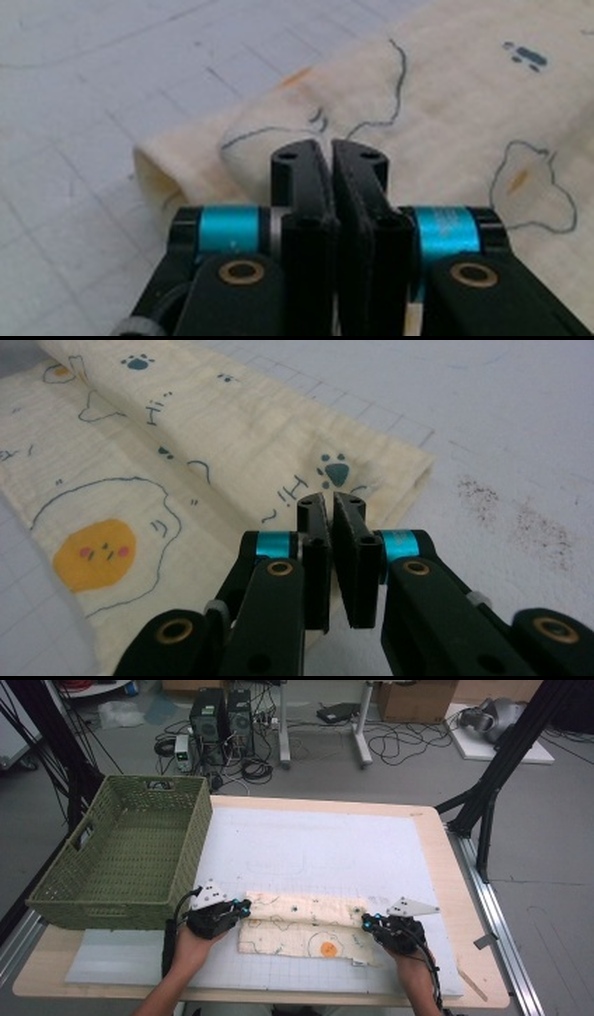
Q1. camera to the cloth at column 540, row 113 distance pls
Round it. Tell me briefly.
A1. About 7 in from the camera.

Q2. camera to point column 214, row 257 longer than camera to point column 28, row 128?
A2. No

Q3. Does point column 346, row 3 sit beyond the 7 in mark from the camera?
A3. Yes

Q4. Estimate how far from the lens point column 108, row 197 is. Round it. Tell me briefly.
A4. Approximately 6 in.

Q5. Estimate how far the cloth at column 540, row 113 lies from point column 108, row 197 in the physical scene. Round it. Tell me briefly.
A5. Best guess: 6 in.

